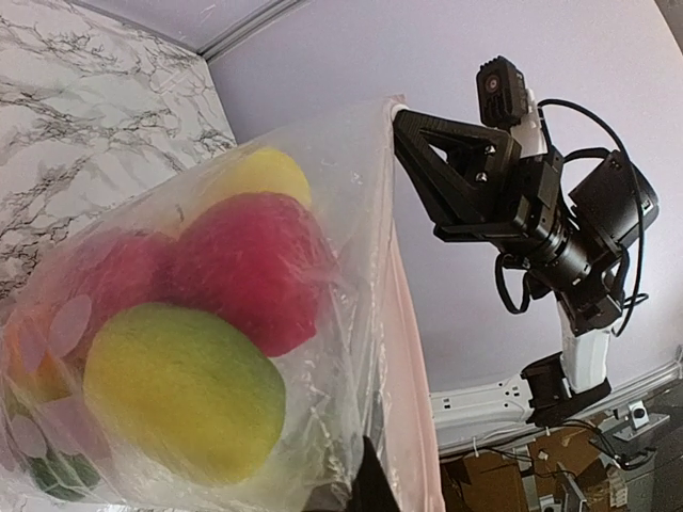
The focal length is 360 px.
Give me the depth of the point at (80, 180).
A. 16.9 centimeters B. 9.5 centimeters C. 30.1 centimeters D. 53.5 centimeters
C
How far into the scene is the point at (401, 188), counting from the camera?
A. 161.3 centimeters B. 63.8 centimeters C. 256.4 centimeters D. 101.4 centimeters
B
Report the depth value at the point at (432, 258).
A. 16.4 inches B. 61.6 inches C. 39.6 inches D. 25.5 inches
D
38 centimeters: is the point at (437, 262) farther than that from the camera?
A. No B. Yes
B
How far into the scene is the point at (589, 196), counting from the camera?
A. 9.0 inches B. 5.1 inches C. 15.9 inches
A
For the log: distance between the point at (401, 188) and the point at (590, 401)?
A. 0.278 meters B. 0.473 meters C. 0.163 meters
B
